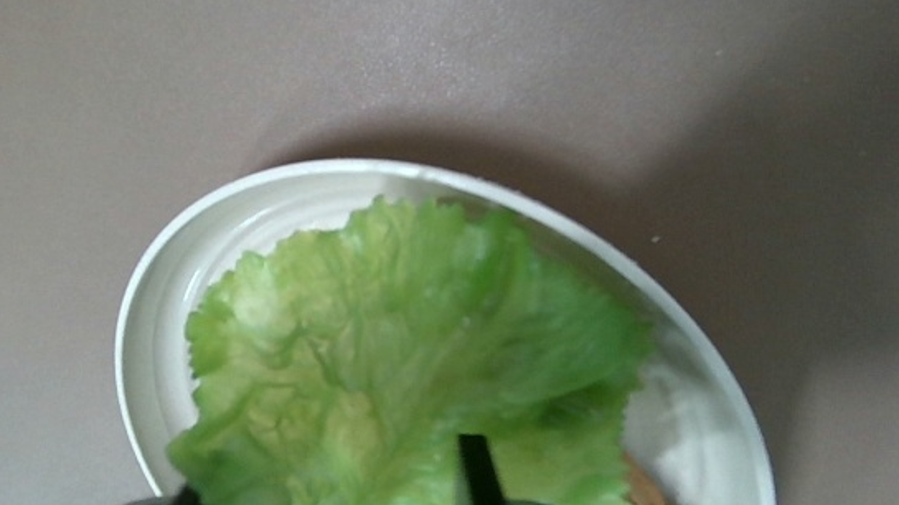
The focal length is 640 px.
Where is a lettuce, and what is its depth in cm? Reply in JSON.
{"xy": [413, 327], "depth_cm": 13.6}
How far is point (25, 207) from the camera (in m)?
0.240
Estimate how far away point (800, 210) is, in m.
0.147
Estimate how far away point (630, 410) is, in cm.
17.5
